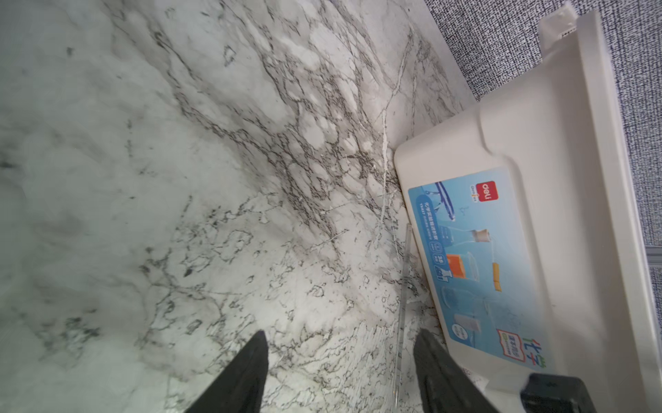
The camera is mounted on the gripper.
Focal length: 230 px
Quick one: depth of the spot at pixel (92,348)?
116 millimetres.
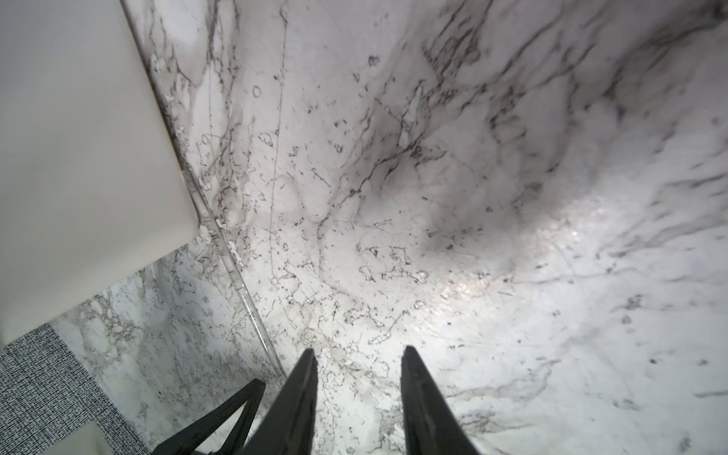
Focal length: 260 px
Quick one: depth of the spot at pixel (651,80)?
78 millimetres.
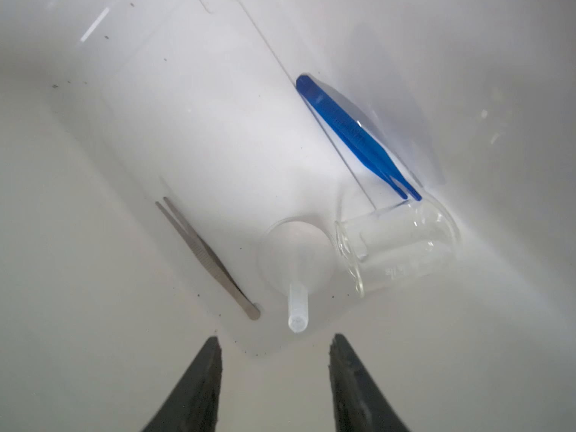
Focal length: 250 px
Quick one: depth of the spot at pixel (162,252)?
208 millimetres.
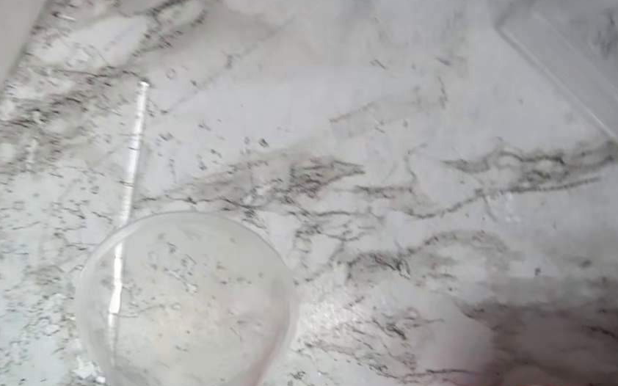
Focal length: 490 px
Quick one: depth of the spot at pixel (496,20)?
274 millimetres.
